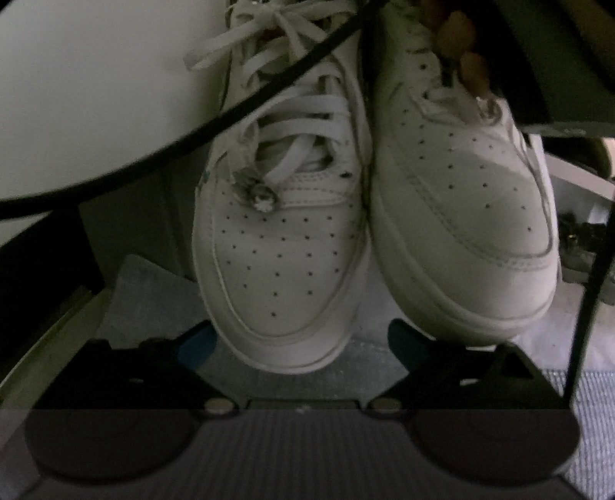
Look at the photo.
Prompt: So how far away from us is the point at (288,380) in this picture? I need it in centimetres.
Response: 19.5 centimetres.

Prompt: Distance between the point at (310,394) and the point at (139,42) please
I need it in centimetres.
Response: Estimated: 25.0 centimetres.

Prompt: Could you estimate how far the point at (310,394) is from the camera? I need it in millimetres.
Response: Roughly 187 millimetres from the viewpoint.

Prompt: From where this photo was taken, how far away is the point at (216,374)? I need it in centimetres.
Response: It's 19.7 centimetres away.

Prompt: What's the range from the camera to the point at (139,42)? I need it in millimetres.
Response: It's roughly 105 millimetres from the lens.

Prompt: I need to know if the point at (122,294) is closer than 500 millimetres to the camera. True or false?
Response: True.

